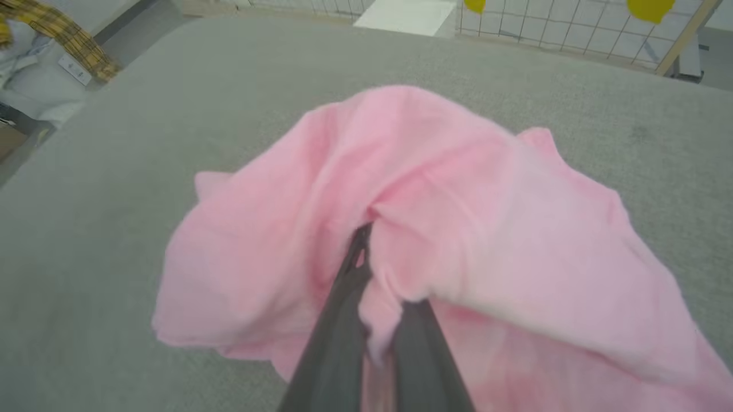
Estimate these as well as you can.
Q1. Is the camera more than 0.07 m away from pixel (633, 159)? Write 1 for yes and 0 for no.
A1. 1

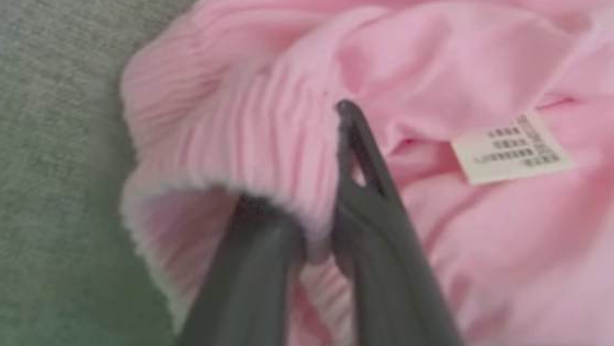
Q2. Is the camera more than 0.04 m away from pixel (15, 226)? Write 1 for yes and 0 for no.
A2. 1

